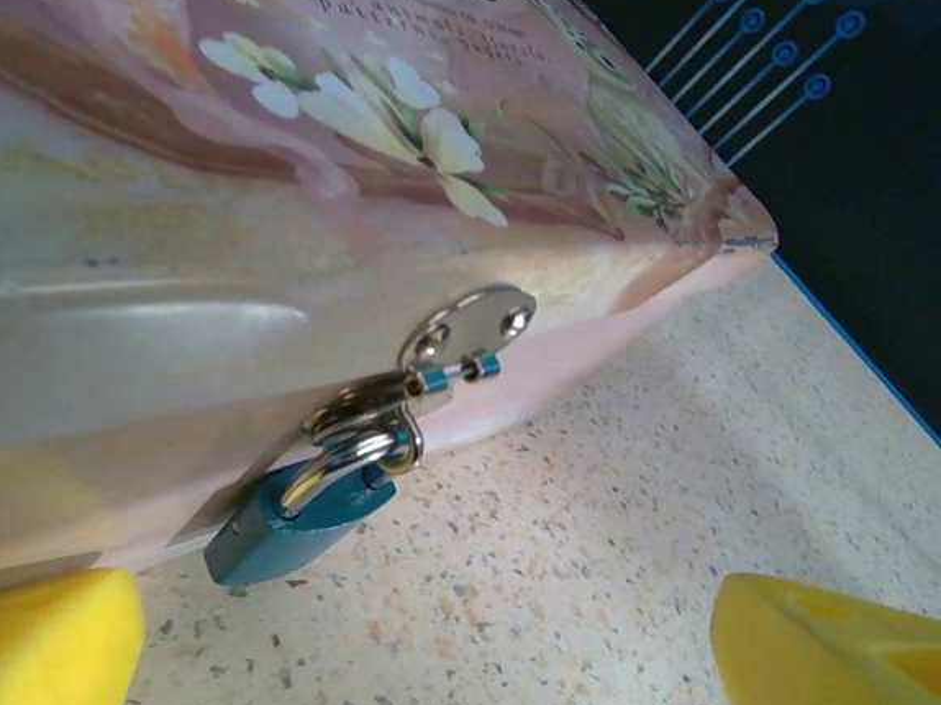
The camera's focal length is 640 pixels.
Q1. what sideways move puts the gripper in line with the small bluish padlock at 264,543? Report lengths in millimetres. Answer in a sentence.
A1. I'd say 25 mm left.

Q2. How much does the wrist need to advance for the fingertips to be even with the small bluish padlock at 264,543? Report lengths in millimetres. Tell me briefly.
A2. Roughly 8 mm.

